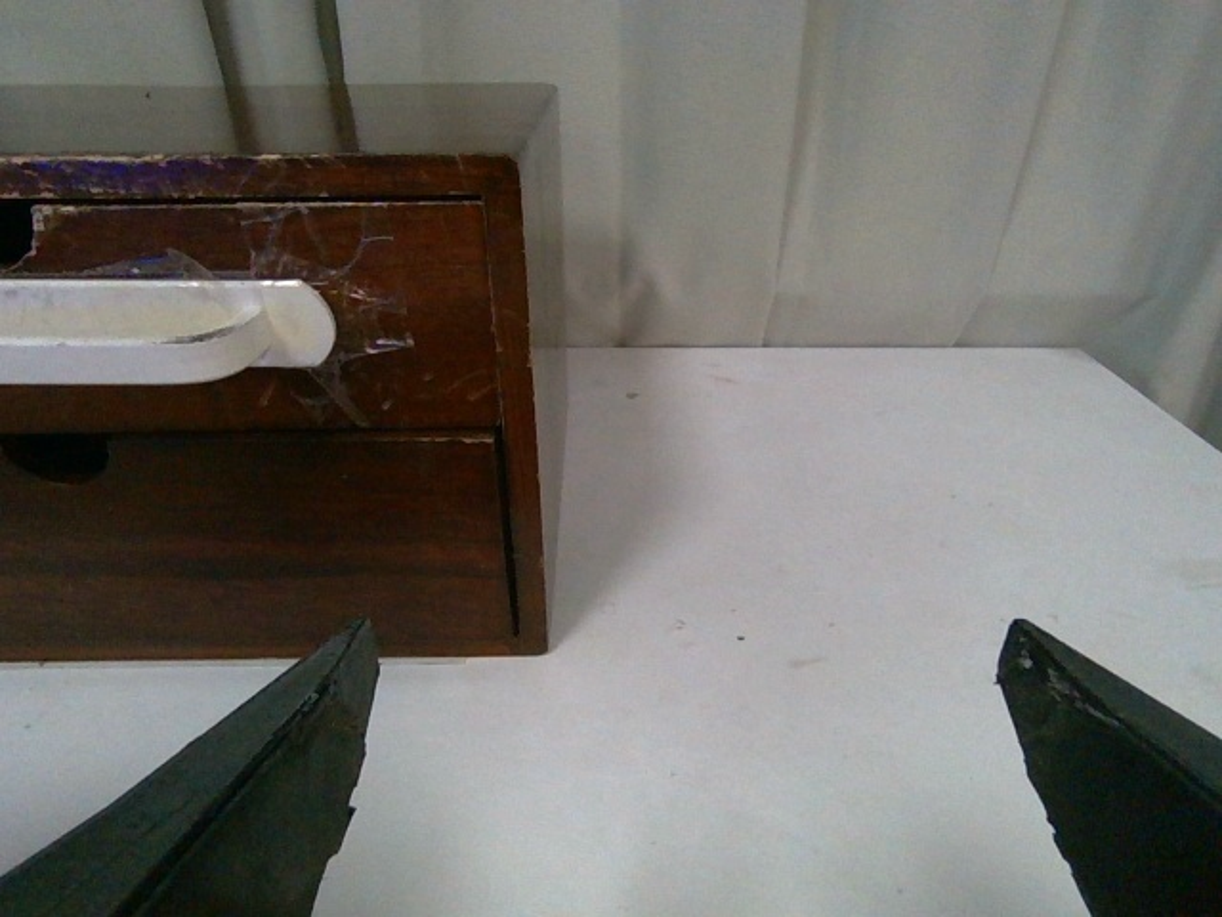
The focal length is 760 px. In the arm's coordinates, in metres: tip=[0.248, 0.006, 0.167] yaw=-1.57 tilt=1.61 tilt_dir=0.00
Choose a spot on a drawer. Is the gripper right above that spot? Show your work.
Drawer: at (210, 545)
Going straight down, the gripper lands: below the image
Offset right in the image ≈ -0.171 m
Offset up in the image ≈ 0.175 m
Image right, in the arm's axes = (cos(yaw), sin(yaw)) = (cos(-1.57), sin(-1.57)) = (0.001, -1.000)
Image up, in the arm's axes = (-sin(yaw), cos(yaw)) = (1.000, 0.001)
Move = offset right · image right + offset up · image up = -0.171 · (0.001, -1.000) + 0.175 · (1.000, 0.001) = (0.175, 0.171) m
New position = tip + move = (0.248, 0.006) + (0.175, 0.171) = (0.423, 0.177) m
Length of the move = √(0.175² + 0.171²) = 0.245 m
Lined up (within 0.02 m)? 0.245 ≥ 0.02, so no
